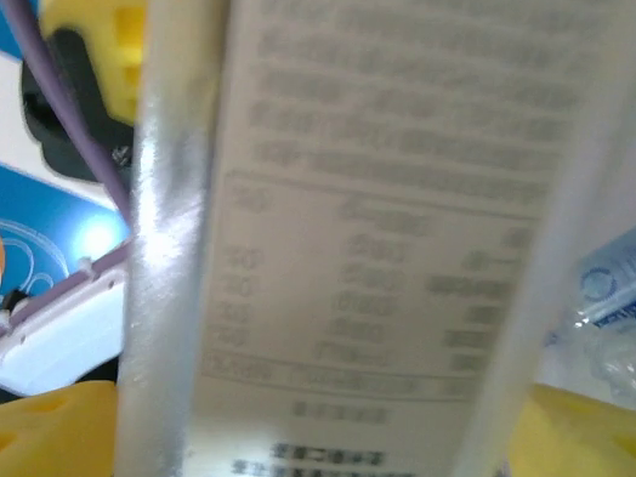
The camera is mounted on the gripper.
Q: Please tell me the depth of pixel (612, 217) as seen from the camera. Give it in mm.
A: Depth: 453 millimetres.
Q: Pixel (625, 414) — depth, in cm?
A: Approximately 7.9 centimetres.
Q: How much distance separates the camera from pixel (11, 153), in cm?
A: Close to 51.3 centimetres.
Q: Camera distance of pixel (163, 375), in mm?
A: Maybe 61 millimetres.
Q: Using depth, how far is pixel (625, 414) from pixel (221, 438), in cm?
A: Roughly 6.5 centimetres.
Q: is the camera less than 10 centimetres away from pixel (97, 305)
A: No.
